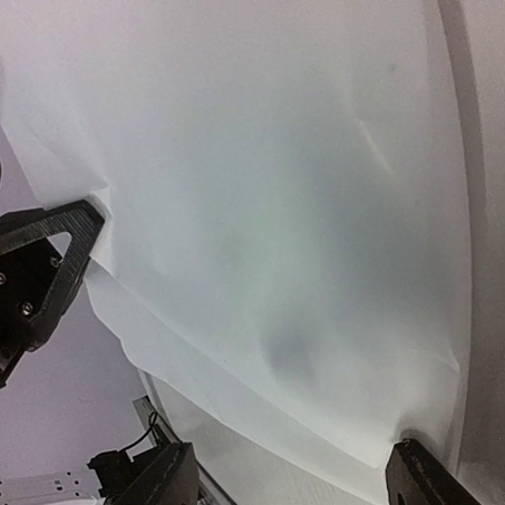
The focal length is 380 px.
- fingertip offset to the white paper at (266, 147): left 8mm, then up 74mm, then forward 33mm
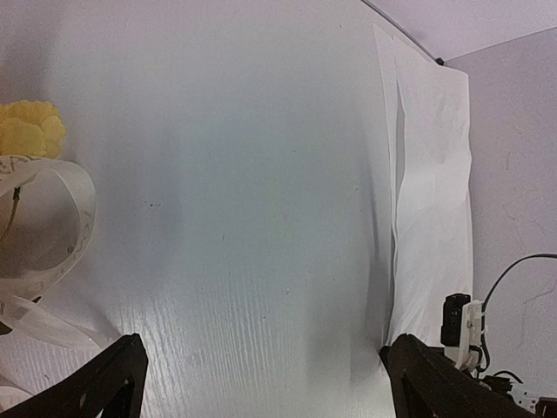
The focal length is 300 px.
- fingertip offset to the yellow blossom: left 112mm, then up 75mm, then forward 46mm
